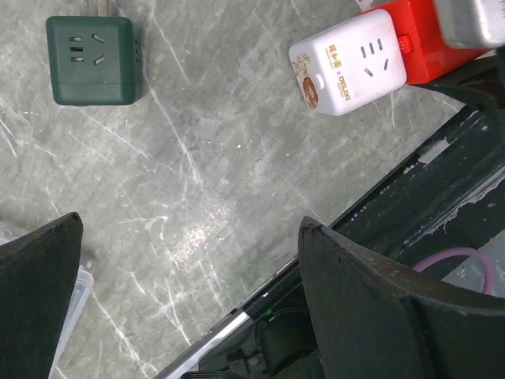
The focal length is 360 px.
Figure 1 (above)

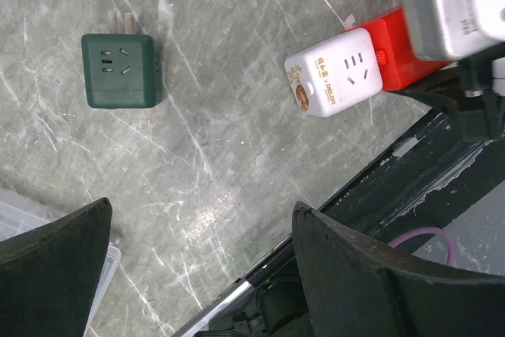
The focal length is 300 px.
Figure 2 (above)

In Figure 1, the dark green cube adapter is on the left.
